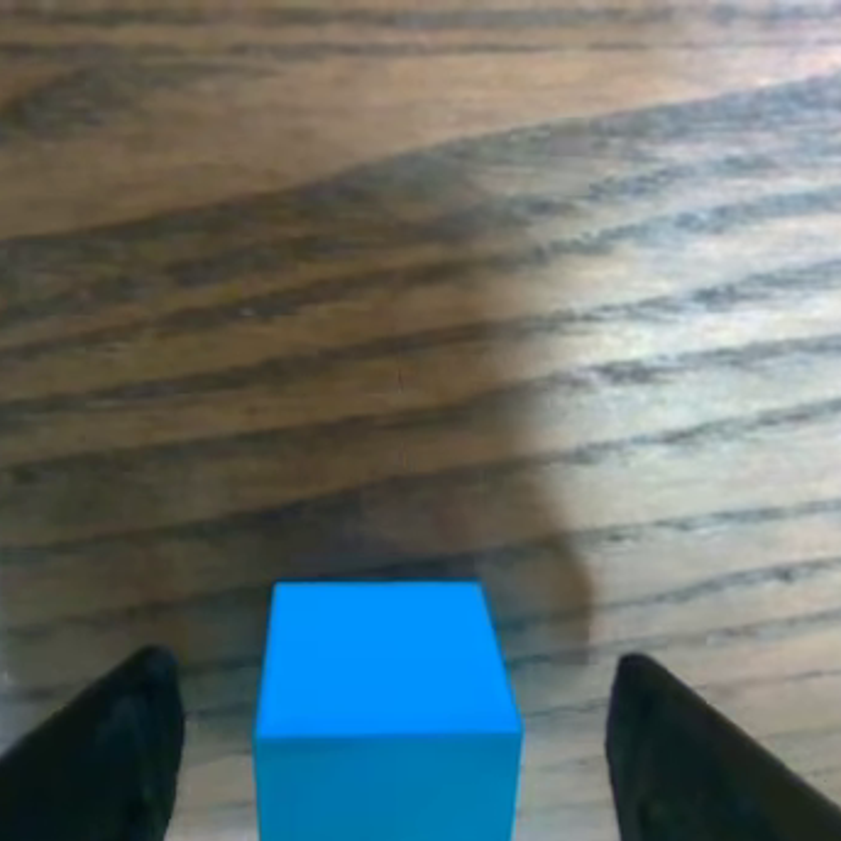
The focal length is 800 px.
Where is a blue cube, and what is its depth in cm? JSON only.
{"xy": [389, 729], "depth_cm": 7.5}
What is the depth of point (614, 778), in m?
0.090
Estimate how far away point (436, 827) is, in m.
0.077
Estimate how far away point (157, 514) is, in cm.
9.1
